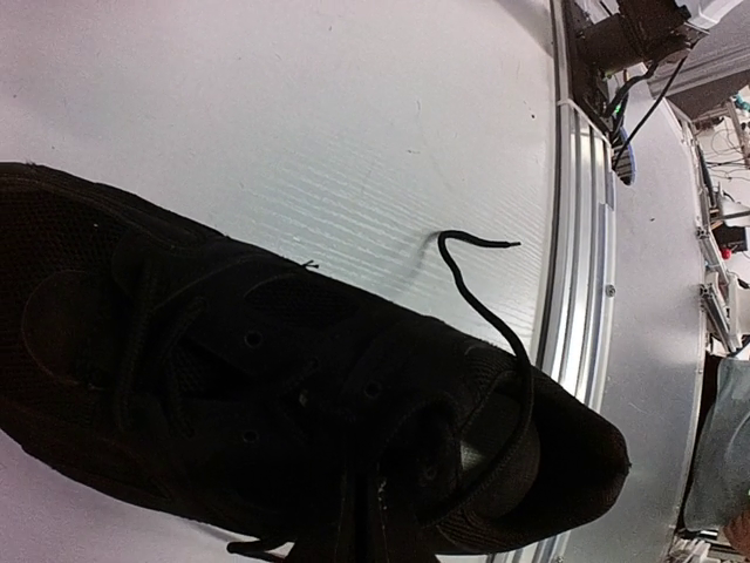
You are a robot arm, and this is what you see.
Prompt: my fingertips and the shoe: how far apart, in inches? Format: JSON
Response: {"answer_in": 1.8}

